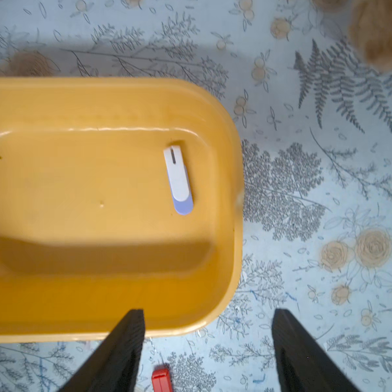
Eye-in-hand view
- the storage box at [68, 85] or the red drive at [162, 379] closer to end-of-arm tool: storage box
